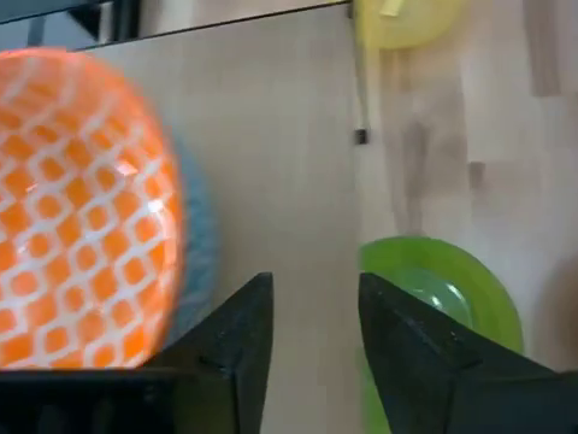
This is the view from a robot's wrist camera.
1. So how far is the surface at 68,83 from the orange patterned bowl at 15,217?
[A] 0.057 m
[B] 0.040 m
A
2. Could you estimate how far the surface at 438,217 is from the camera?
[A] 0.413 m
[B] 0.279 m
B
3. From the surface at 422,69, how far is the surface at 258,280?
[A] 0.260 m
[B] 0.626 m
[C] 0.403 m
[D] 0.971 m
A
